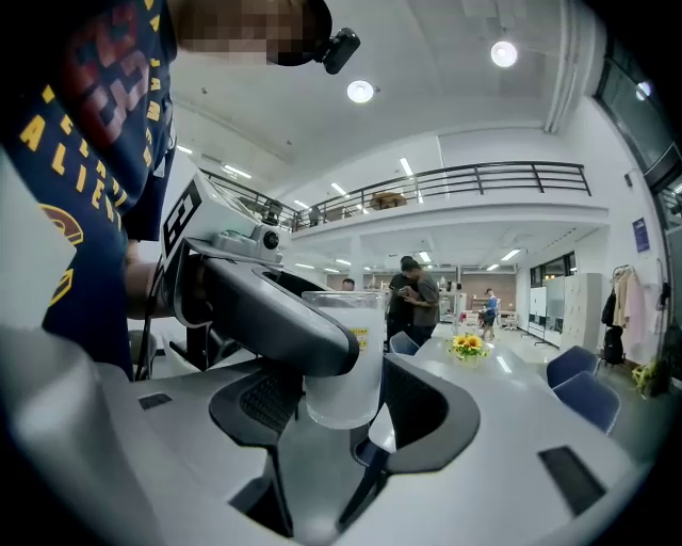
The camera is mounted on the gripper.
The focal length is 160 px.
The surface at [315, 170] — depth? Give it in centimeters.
About 496.3 cm.
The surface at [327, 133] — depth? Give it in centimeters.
About 378.1 cm.
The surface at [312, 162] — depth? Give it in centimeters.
About 478.1 cm.
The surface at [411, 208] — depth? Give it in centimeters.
About 285.0 cm.
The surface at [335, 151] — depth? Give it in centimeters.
About 421.4 cm.
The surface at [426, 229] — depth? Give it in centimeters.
About 294.5 cm.
